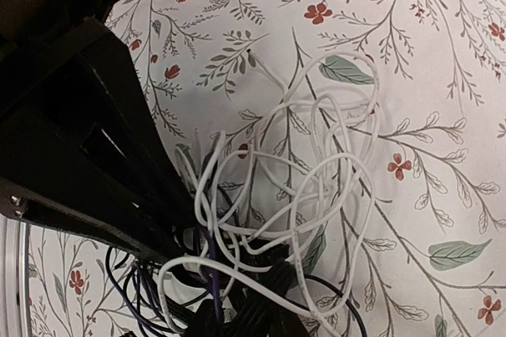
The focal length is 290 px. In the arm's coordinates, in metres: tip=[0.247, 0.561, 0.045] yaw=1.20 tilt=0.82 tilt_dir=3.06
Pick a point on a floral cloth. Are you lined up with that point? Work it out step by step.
Floral cloth: at (428, 22)
Spot straight below the gripper: (243, 308)
Gap right in the picture ≈ 0.116 m
Gap up in the picture ≈ 0.144 m
Picture right, in the arm's axes = (cos(yaw), sin(yaw)) = (cos(1.20), sin(1.20)) = (0.362, 0.932)
Picture up, in the arm's axes = (-sin(yaw), cos(yaw)) = (-0.932, 0.362)
Move = gap right · picture right + gap up · picture up = 0.116 · (0.362, 0.932) + 0.144 · (-0.932, 0.362) = (-0.092, 0.160) m
Target = tip + move = (0.247, 0.561) + (-0.092, 0.160) = (0.155, 0.721) m
Distance to move = √((-0.092)² + 0.160²) = 0.185 m
Lined up (within 0.02 m)? 0.185 ≥ 0.02, so no
